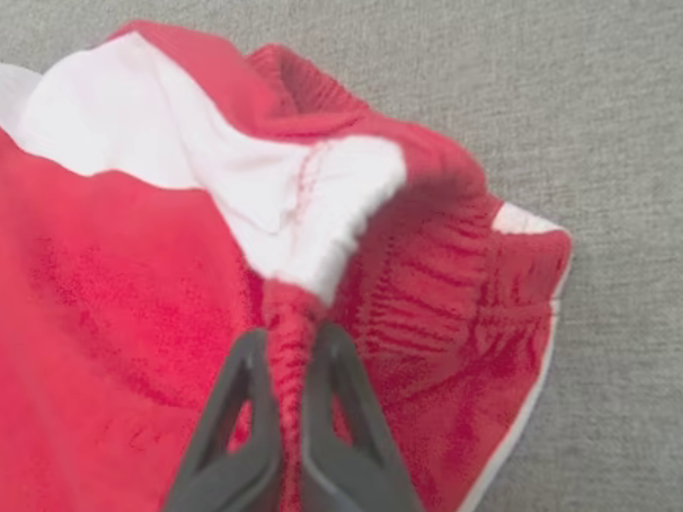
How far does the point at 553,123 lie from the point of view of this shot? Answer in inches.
6.9 inches

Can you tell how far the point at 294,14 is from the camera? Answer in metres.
0.230 metres

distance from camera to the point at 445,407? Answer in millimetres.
142 millimetres

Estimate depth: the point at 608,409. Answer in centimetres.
14.9 centimetres

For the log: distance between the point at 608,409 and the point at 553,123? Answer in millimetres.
64 millimetres

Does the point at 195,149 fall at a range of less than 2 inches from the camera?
nope

